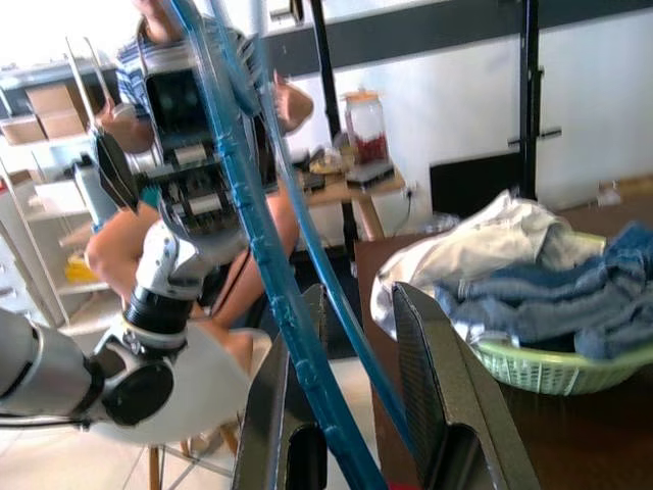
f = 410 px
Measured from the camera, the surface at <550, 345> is 0.433 m away.
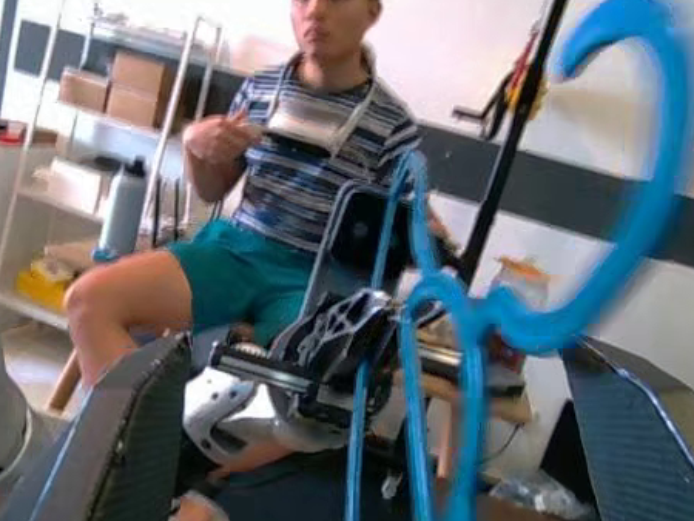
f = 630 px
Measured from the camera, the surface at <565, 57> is 0.108 m away.
